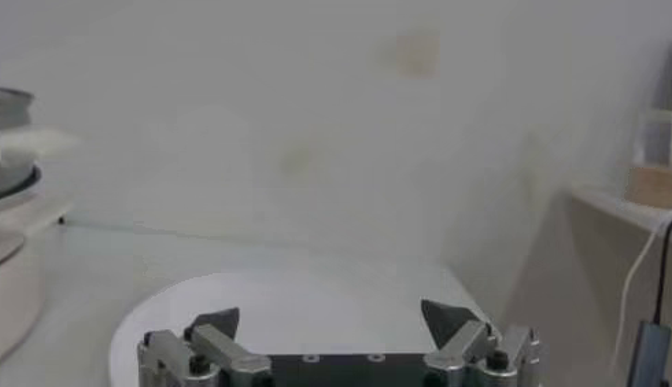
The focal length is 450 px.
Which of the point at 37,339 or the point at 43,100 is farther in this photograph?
the point at 43,100

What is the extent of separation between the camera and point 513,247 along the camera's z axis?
0.746m

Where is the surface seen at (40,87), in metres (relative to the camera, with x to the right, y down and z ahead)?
(-0.444, -0.160, 0.656)

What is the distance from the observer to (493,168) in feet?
2.346

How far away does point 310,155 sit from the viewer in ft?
2.274

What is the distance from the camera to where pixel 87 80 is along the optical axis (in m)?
0.658

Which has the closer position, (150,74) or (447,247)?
(150,74)

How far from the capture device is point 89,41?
64.7cm

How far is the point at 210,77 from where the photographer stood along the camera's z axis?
659mm

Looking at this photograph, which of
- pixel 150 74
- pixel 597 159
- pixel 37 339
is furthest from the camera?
pixel 597 159

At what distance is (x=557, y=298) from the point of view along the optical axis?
767mm

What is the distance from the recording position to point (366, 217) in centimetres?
72.2

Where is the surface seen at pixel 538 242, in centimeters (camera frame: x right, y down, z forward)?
(32.7, 8.0, 74.6)

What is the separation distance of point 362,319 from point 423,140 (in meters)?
0.302

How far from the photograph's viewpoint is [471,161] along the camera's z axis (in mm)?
711

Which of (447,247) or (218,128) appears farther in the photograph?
(447,247)

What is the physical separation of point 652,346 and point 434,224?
324 millimetres

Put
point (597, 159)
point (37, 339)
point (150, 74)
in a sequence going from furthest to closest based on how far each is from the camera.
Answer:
point (597, 159) > point (150, 74) > point (37, 339)

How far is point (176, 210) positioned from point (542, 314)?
2.068 ft

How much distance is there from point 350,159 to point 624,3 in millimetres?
449

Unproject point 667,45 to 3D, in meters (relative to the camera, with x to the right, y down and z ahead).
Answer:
(0.485, -0.215, 0.691)

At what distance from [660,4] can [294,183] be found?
23.15 inches

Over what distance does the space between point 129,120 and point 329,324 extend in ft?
1.419
